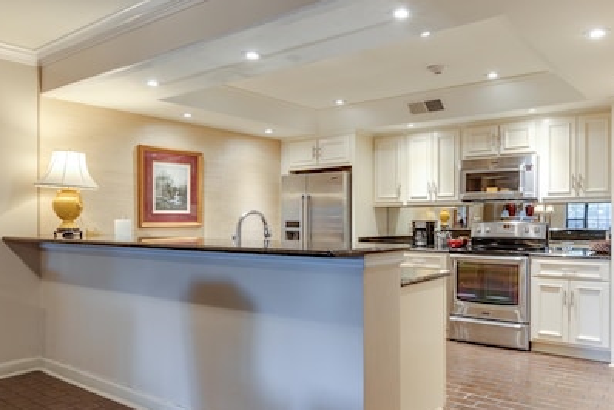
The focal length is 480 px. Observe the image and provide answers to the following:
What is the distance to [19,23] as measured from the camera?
3566mm

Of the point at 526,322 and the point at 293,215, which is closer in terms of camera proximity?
the point at 526,322

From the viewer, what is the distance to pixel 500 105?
439cm

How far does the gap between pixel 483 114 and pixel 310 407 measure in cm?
339

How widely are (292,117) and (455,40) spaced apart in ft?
8.23

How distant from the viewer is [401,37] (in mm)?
2745

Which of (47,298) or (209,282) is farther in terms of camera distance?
(47,298)

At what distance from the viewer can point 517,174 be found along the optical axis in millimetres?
4585

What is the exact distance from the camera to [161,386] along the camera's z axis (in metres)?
2.98

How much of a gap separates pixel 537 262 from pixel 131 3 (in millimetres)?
3812

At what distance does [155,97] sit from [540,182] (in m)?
3.61

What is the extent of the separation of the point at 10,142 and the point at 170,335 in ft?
7.34

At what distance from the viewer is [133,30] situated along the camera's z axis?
11.2 feet

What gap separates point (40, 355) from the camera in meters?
4.12

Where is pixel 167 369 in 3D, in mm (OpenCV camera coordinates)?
(-807, 966, 2930)

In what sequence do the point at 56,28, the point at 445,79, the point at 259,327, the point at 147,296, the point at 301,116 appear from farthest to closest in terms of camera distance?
the point at 301,116 > the point at 445,79 > the point at 56,28 > the point at 147,296 > the point at 259,327

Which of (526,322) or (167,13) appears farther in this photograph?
(526,322)

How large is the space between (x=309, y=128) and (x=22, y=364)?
141 inches

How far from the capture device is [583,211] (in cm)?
453

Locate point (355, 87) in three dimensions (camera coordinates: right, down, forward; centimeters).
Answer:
(49, -116, 475)

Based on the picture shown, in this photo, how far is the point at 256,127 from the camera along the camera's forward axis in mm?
5484

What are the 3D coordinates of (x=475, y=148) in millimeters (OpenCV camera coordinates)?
(1783, -591, 4936)

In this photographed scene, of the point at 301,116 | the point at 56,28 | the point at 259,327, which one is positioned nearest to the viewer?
the point at 259,327
